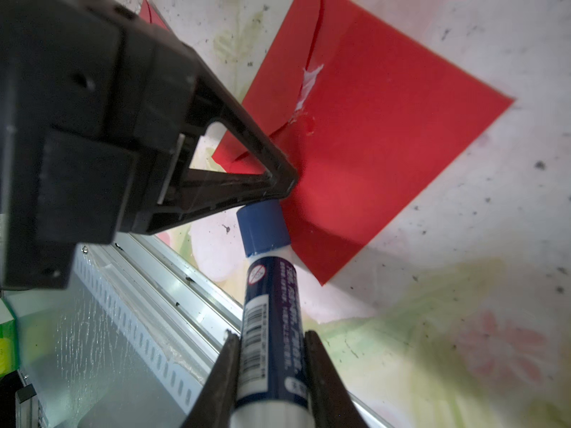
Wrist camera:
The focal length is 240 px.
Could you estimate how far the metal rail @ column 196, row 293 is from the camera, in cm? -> About 19.8 cm
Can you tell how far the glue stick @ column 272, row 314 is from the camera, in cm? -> About 8.4 cm
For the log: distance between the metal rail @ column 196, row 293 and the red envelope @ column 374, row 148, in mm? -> About 169 mm
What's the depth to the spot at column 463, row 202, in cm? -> About 10.5 cm
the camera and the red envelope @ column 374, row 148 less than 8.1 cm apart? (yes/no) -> No
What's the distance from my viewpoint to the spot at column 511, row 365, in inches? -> About 4.1 in
